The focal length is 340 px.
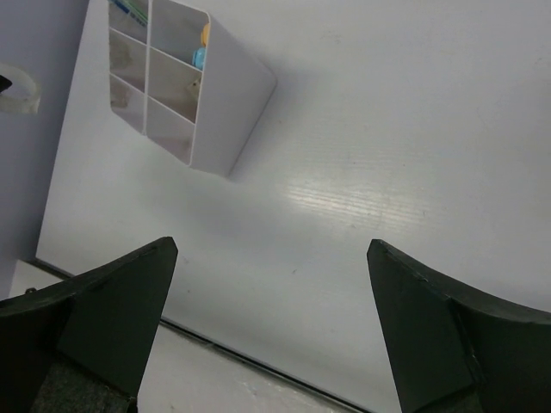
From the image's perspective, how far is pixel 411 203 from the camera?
0.33 metres

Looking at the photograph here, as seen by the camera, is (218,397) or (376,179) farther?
(218,397)

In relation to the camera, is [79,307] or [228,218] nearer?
[79,307]

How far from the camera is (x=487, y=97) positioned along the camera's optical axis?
1.000ft

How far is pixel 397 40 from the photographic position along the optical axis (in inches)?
13.88

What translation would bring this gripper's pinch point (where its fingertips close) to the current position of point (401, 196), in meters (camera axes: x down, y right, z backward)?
(-0.026, 0.122, -0.182)

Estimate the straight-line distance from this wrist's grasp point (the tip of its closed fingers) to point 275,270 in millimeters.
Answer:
247

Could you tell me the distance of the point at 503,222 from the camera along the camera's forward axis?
0.29 metres

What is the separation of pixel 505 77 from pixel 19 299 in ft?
1.21

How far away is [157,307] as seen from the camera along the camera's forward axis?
0.13 meters

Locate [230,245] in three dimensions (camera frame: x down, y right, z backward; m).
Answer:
(0.052, -0.066, -0.424)

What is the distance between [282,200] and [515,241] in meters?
0.23

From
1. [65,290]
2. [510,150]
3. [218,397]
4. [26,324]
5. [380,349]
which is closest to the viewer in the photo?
[26,324]

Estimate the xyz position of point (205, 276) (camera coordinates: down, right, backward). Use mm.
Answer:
(94, -101, -438)

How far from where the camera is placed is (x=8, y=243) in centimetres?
63.8

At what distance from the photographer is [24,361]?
65mm

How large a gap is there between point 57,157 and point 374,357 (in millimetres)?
665

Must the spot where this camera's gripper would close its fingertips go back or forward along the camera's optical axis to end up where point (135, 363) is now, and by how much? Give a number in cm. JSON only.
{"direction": "back", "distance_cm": 3.7}

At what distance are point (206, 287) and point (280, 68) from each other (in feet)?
0.96

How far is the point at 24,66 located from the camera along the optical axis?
0.63m

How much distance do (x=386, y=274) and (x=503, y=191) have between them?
23.0 centimetres

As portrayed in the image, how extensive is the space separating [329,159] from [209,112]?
0.452 ft

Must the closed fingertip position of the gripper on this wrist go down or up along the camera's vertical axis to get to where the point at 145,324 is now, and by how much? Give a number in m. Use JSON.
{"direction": "down", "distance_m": 0.024}

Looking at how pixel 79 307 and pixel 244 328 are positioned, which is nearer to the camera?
pixel 79 307

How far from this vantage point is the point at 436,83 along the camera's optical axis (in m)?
0.33

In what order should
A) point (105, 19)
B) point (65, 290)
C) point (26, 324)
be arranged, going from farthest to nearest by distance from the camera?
point (105, 19)
point (65, 290)
point (26, 324)

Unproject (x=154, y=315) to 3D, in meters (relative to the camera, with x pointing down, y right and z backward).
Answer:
(0.042, -0.049, -0.127)
